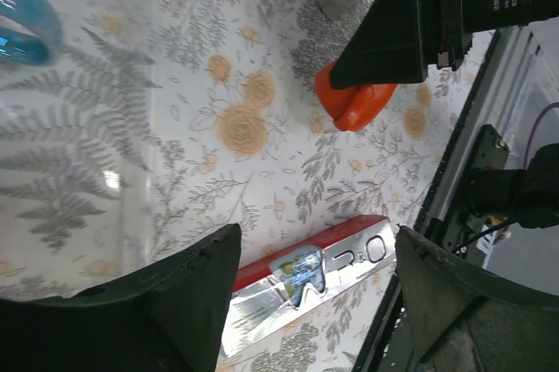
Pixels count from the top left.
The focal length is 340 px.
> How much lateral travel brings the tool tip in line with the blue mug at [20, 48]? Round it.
7 in to the left
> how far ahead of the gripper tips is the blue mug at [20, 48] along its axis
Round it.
about 4 in
